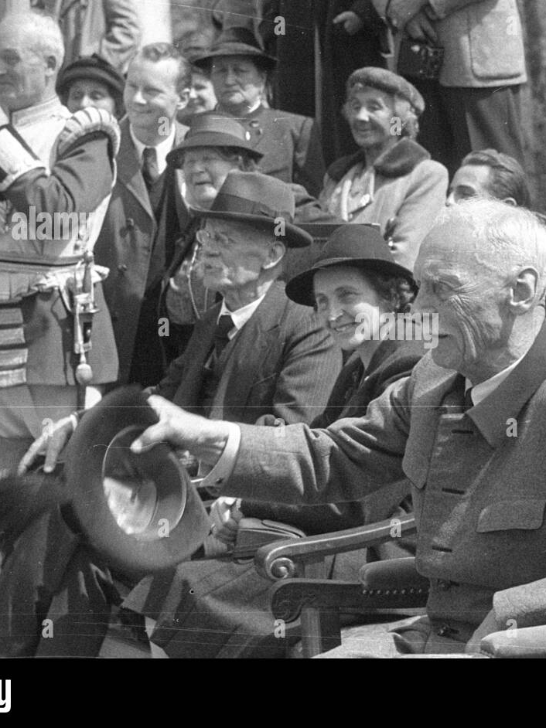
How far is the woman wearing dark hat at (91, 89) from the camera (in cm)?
426.6
